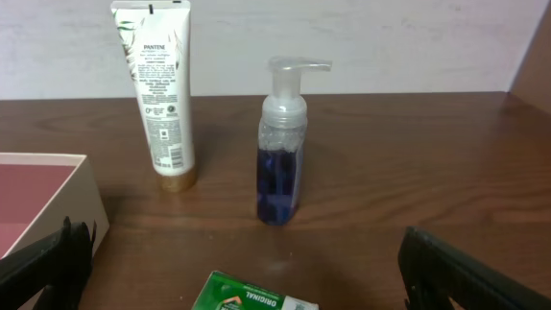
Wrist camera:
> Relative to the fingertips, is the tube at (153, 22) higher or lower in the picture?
Higher
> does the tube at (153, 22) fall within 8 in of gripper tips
No
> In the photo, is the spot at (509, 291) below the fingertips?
Yes
